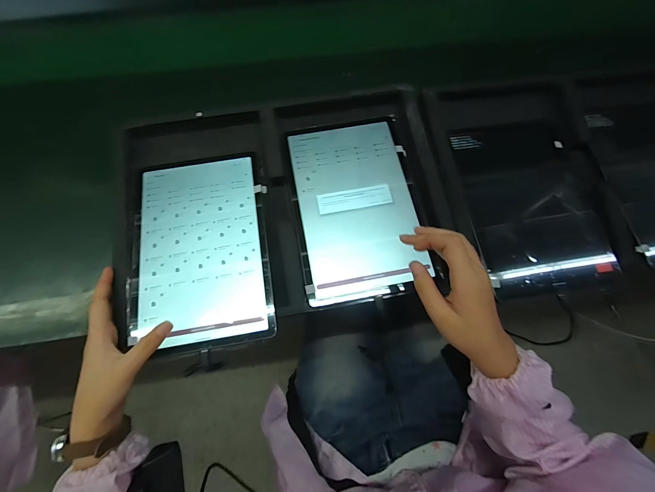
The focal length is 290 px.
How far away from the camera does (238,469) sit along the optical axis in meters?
0.937

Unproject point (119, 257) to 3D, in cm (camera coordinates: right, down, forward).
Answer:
(-26.0, 1.3, 36.2)

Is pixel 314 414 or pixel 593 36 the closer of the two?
pixel 314 414

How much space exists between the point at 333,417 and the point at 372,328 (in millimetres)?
175

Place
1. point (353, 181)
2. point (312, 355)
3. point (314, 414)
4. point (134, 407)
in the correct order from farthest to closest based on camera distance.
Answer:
point (134, 407) > point (312, 355) > point (314, 414) > point (353, 181)

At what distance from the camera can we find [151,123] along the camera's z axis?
0.412m

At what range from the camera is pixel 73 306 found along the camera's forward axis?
378mm

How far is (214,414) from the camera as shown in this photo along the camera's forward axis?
101.7cm

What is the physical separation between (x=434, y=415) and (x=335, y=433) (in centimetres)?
15.9

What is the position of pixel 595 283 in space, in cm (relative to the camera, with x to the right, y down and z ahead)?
(33.7, 4.6, 37.1)

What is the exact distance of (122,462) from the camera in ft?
0.969

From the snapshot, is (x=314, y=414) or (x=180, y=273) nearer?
(x=180, y=273)

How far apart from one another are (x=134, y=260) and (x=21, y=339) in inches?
7.06

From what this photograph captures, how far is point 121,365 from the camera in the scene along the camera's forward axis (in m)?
0.299

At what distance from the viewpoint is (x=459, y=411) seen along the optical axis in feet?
1.545

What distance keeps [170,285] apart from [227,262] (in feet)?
0.233

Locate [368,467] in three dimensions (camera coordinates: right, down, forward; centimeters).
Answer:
(5.7, 31.0, 41.4)

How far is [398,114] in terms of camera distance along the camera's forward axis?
0.421m

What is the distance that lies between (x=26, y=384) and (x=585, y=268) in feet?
3.528

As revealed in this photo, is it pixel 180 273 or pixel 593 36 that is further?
pixel 593 36

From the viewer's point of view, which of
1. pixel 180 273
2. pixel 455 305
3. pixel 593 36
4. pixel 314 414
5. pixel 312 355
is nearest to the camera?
pixel 455 305

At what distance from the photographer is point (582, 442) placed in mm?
322

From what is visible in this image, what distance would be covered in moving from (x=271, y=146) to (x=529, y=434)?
46.8 cm
